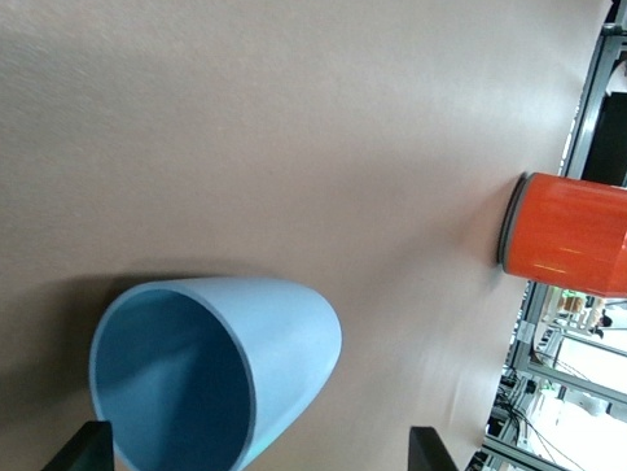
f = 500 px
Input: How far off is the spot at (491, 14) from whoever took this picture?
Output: 503 millimetres.
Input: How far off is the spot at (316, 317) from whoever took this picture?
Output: 218 millimetres.
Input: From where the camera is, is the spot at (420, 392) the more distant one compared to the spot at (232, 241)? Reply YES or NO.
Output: YES.
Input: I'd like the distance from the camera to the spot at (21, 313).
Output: 159 millimetres.
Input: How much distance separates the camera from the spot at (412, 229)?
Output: 462 millimetres.
